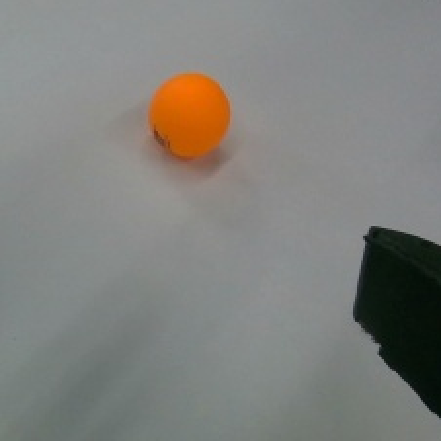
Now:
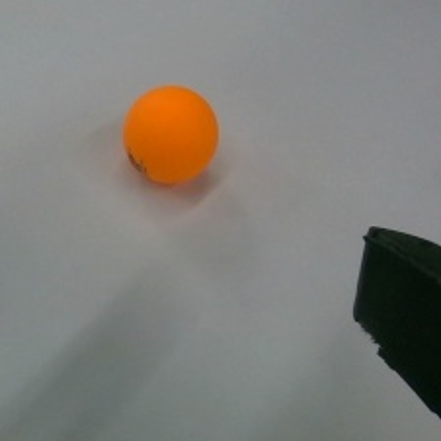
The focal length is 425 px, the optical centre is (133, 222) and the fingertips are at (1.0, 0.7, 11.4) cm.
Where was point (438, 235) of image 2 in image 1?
[423, 214]
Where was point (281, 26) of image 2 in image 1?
[285, 24]
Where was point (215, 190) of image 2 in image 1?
[227, 164]
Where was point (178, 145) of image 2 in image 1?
[197, 122]
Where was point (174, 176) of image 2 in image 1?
[193, 150]
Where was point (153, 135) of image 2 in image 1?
[175, 114]
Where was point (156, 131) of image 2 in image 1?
[179, 110]
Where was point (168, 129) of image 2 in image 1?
[189, 108]
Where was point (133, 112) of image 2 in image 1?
[159, 94]
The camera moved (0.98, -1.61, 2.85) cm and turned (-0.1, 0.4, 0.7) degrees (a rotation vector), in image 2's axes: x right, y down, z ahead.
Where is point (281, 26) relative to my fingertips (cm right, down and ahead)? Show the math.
Same point in image 1: (285, 24)
Lens distortion: small
With the camera's turn undone = (285, 24) rotated by (0.1, -0.4, -0.7) degrees = (279, 22)
Disparity in y = 22 - 26 = -4 px, too small to triangulate
Depth ~ 27.1 cm
Right of the camera ~ 9.6 cm
Down from the camera ~ -12.6 cm
From the fingertips = (right, down, depth) - fingertips = (9.6, -12.6, 27.1) - (1.0, 0.7, 11.4) = (8.6, -13.3, 15.7) cm
If I closed now, would that point be between the fingertips? no
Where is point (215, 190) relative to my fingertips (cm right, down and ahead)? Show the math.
Same point in image 1: (227, 164)
Lens distortion: small
With the camera's turn undone = (227, 164) rotated by (0.1, -0.4, -0.7) degrees = (223, 162)
Disparity in y = 162 - 190 = -28 px
Pixels from centre = 162 - 222 = -60 px
Depth = (focal length * move down - pixels from centre * move ahead) / disparity = (425 * (-1.61) - (-60) * 2.85) / (-28) = (-684.25 - (-171)) / (-28) = -513.25 / (-28) = 18.3 cm
Right of the camera = (x - centre x) * depth / focal length = (215 - 133) * 18.3 / 425 = 3.5 cm
Down from the camera = (y - centre y) * depth / focal length = (190 - 222) * 18.3 / 425 = -1.4 cm
From the fingertips = (right, down, depth) - fingertips = (3.5, -1.4, 18.3) - (1.0, 0.7, 11.4) = (2.5, -2.1, 6.9) cm
If I closed now, would that point be between the fingertips? no
